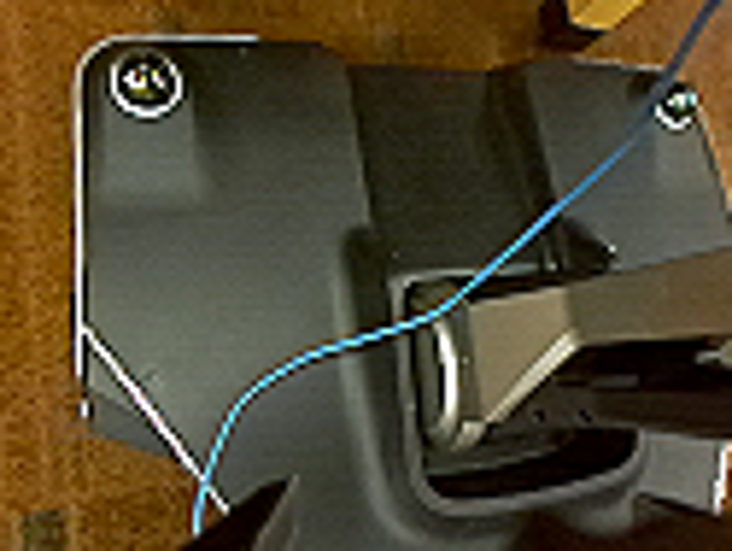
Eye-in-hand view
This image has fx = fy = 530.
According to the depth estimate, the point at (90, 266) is 38.5 cm from the camera.
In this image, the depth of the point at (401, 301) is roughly 38.8 cm.
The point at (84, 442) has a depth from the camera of 63.0 cm.
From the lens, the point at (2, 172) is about 64.6 cm away.
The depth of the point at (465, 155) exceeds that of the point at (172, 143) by 11.0 cm.
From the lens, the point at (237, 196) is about 42.4 cm away.
